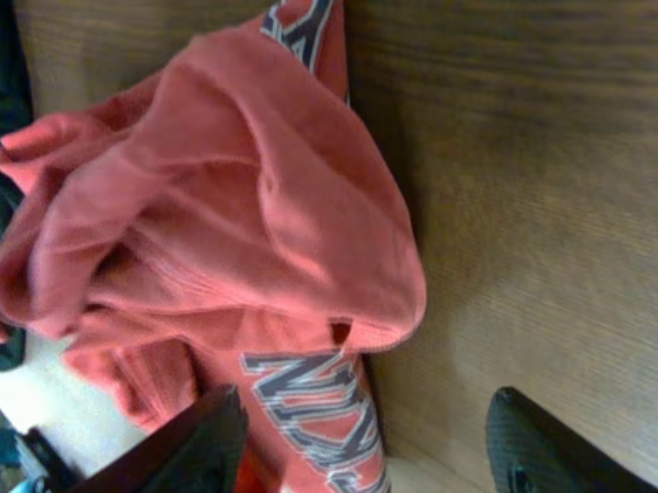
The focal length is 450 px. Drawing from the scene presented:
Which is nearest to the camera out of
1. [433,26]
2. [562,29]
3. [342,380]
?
[562,29]

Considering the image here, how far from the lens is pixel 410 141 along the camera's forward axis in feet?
0.562

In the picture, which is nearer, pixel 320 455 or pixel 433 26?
pixel 433 26

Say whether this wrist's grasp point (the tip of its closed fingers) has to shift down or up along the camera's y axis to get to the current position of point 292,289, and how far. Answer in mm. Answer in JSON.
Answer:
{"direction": "up", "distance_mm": 21}

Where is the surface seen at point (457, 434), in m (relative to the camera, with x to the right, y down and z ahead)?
(0.055, 0.080, 0.185)

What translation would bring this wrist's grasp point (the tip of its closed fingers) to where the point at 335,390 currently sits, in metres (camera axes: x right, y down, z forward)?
(-0.005, 0.024, 0.087)

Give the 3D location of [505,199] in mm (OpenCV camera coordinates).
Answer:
(62, -17, 152)

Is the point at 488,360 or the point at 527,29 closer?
the point at 527,29

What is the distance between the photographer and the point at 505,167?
0.149 m

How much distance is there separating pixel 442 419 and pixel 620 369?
0.253 ft

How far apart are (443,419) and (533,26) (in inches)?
6.09

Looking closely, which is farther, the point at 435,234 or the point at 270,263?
the point at 435,234

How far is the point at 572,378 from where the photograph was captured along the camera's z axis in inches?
5.85

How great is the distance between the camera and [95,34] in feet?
1.013

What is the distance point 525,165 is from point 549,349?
0.066 m

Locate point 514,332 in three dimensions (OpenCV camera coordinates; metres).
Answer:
(0.069, 0.032, 0.159)

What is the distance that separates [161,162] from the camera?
13.8cm

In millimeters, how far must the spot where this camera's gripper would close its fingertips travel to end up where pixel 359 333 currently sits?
56

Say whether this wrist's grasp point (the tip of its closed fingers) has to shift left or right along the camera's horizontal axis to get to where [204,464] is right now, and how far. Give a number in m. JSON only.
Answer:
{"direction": "left", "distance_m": 0.028}

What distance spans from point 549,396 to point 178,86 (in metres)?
0.163

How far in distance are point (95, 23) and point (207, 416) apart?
1.045 ft

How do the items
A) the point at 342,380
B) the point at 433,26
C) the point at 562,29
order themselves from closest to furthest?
the point at 562,29, the point at 433,26, the point at 342,380

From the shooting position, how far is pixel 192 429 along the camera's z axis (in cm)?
7.3

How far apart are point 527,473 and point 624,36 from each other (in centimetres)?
12.1

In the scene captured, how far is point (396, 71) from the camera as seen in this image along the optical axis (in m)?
0.169

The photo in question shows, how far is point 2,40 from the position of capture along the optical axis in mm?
369

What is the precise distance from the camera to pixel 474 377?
17.4 cm
